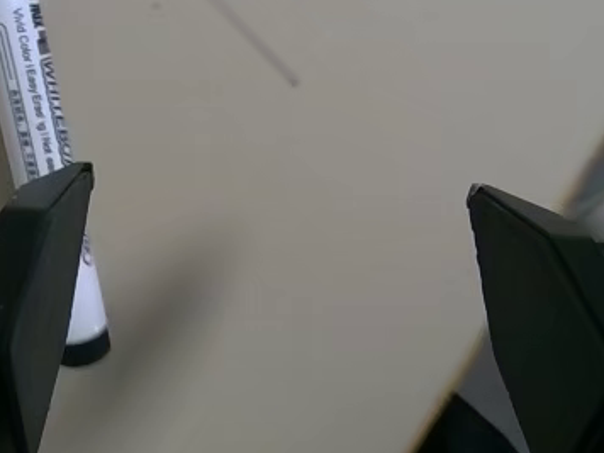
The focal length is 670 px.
straight-line distance point x=224, y=406 to the black-tipped pen near x=29, y=95:
0.109 m
closer one (the black-tipped pen near x=29, y=95, point x=231, y=36):
the black-tipped pen near x=29, y=95
point x=418, y=162 z distance from camera:
0.209 m
camera-to-point x=234, y=299 distance:
0.195 m
range to point x=24, y=238:
0.093 m
